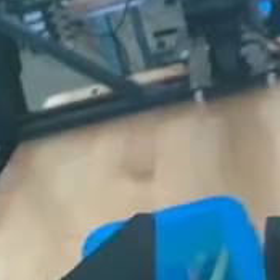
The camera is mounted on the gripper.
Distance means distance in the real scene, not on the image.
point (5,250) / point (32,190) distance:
12 cm.
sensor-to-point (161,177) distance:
59 cm.
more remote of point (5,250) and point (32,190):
Point (32,190).
